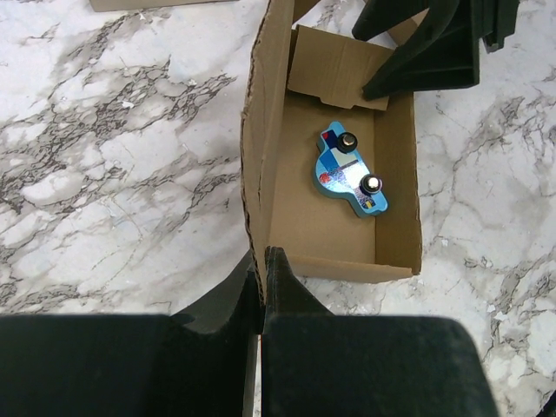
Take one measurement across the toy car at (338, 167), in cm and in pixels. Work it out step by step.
Real span ≈ 7.3 cm
Edge pixels: (320, 135), (367, 215)
Span in pixels = √((367 - 320)² + (215 - 135)²) = 93 px
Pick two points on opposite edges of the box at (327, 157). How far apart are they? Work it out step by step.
Real span ≈ 18.6 cm
Edge pixels: (320, 30), (335, 278)
Span in pixels = √((335 - 320)² + (278 - 30)²) = 248 px
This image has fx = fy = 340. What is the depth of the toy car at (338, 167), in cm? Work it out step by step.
Distance from the camera = focal length × real span / span in pixels = 340 × 7.3 / 93 = 26.7 cm
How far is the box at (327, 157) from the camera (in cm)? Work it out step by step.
Distance from the camera = focal length × real span / span in pixels = 340 × 18.6 / 248 = 25.5 cm
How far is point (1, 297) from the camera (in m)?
0.219
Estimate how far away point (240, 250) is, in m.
0.259
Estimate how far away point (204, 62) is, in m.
0.293
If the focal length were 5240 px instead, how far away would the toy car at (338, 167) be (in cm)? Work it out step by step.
Distance from the camera = focal length × real span / span in pixels = 5240 × 7.3 / 93 = 411.3 cm
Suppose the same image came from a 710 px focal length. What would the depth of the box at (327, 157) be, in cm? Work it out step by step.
Distance from the camera = focal length × real span / span in pixels = 710 × 18.6 / 248 = 53.3 cm
